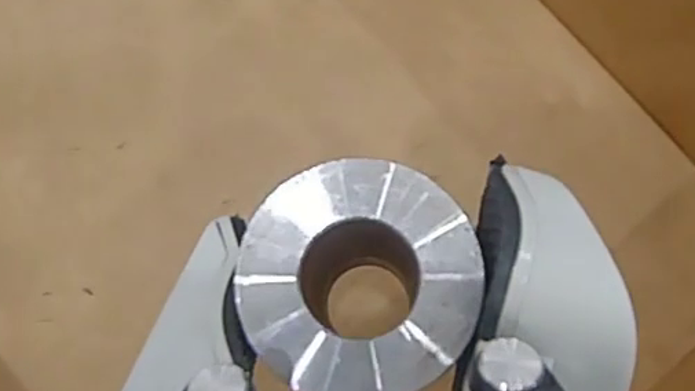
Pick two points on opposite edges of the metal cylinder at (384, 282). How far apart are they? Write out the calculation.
Actual size ≈ 4.0 cm
Opposite edges: (234, 282), (483, 282)
Apparent size = 483 - 234 = 249 px
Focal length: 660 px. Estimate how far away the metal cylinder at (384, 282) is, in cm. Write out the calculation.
Distance = focal length × actual size / apparent size = 660 × 4.0 / 249 = 10.6 cm
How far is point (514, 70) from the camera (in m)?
0.183
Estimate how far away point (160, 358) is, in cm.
9.8
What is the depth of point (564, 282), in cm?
10.1
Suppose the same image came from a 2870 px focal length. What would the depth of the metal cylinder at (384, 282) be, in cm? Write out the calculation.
Distance = focal length × actual size / apparent size = 2870 × 4.0 / 249 = 46.1 cm
